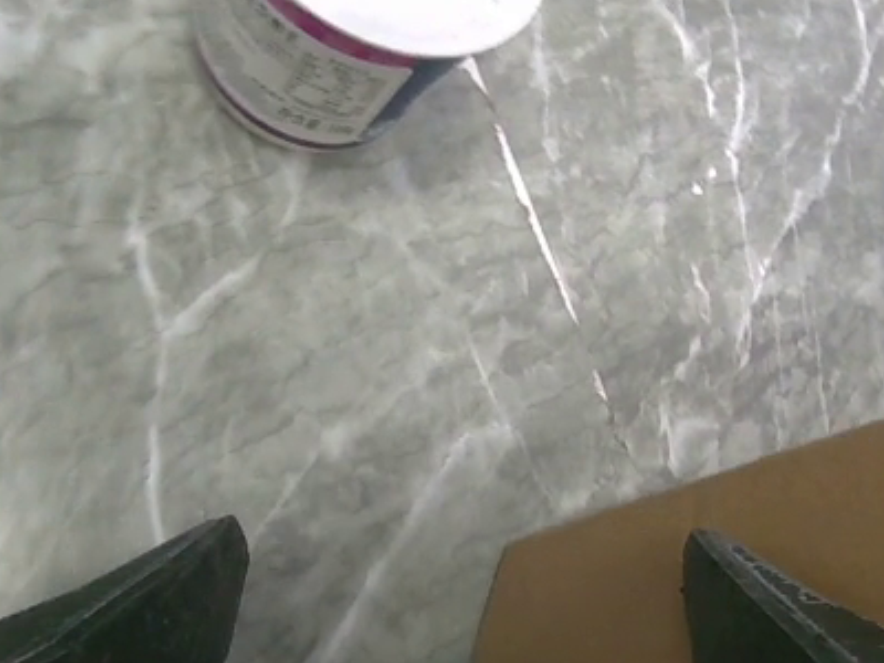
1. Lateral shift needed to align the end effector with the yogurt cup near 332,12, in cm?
Something like 2.5 cm left.
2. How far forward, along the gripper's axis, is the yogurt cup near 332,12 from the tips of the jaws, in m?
Approximately 0.078 m.
